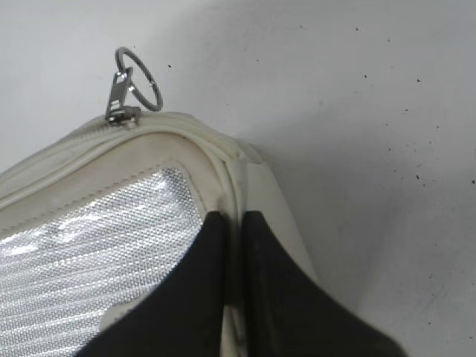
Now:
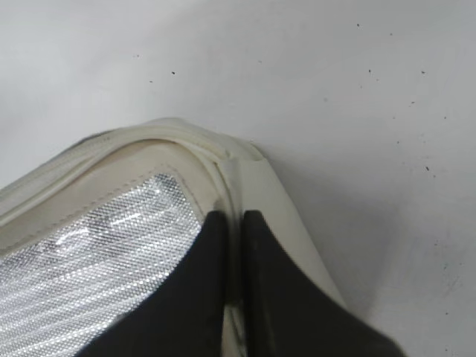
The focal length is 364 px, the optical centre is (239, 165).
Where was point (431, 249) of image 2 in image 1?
[417, 258]
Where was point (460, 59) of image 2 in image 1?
[455, 70]
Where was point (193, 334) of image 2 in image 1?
on the gripper
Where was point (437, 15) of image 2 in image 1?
[436, 25]
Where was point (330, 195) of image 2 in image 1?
[320, 199]
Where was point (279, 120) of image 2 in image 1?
[273, 120]
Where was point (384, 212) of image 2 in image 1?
[373, 218]
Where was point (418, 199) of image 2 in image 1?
[407, 207]
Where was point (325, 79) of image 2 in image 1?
[321, 83]
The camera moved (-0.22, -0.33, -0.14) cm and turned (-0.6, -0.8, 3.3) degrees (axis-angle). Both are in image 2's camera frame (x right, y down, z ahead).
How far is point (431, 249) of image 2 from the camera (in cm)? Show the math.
In image 1: (417, 258)
Lens distortion: small
Without the rotation = (417, 258) rotated by (0.6, 0.8, -3.3) degrees = (428, 244)
Parallax in y = 244 - 249 = -5 px, too small to triangulate
Depth by eye ≈ 21.6 cm
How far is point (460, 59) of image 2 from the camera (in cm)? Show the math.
In image 1: (455, 70)
Lens distortion: small
Without the rotation = (455, 70) rotated by (0.6, 0.8, -3.3) degrees = (457, 53)
Parallax in y = 53 - 59 = -6 px, too small to triangulate
Depth by eye ≈ 20.8 cm
